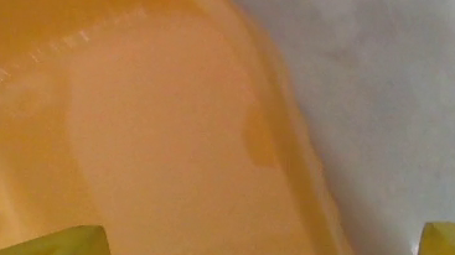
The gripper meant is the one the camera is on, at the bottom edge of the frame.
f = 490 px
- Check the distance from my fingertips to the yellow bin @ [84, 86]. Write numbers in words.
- twelve centimetres
